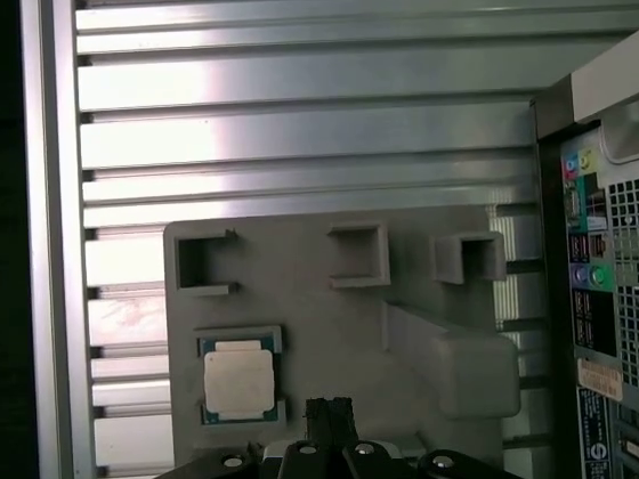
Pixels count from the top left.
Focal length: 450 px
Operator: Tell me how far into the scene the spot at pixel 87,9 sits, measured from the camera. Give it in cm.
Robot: 30.3 centimeters from the camera.
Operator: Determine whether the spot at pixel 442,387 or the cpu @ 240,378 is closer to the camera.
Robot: It's the spot at pixel 442,387.
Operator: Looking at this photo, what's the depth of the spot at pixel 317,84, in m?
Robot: The depth is 0.310 meters.
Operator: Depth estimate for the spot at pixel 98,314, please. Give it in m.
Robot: It's 0.296 meters away.
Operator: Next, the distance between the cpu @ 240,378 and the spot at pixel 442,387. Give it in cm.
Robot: About 15.0 centimeters, straight-line.
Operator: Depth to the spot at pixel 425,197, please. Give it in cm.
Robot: It's about 31.3 centimeters away.
